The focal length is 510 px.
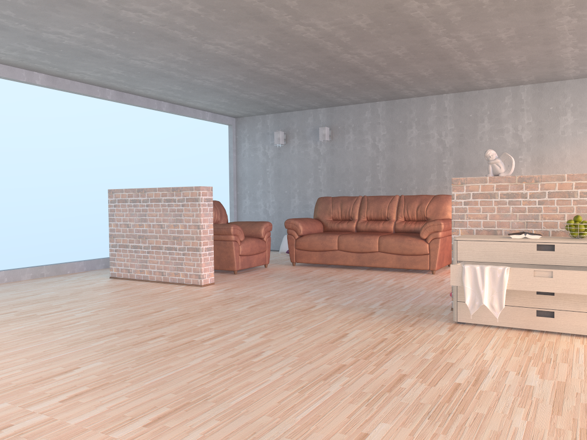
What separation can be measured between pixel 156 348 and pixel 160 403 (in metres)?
0.89

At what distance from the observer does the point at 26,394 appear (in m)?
2.35

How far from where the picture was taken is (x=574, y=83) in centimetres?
676

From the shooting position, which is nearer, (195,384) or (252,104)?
(195,384)

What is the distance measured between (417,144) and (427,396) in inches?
237

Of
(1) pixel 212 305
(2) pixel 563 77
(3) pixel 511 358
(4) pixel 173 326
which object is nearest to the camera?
(3) pixel 511 358

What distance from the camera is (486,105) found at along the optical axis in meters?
7.31

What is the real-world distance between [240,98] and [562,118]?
4.55m

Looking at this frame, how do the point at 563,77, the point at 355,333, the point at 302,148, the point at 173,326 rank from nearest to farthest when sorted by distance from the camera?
1. the point at 355,333
2. the point at 173,326
3. the point at 563,77
4. the point at 302,148

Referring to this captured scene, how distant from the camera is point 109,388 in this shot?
2424 millimetres

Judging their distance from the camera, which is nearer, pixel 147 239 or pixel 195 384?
pixel 195 384

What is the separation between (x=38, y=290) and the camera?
525 cm

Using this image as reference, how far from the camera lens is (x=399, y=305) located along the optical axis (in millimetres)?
4290

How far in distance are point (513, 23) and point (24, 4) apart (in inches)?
163

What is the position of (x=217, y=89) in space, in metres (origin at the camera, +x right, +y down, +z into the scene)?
(-1.06, -1.83, 7.08)

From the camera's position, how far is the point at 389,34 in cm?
486

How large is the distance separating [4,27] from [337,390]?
4351mm

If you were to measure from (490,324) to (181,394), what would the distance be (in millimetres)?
2193

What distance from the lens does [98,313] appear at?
13.5ft

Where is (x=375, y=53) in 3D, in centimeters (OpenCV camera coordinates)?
(89, -179, 547)

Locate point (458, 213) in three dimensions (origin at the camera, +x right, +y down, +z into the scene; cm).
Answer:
(130, -5, 401)

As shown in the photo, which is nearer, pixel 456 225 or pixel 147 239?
pixel 456 225

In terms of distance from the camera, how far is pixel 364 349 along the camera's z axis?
3.02 meters
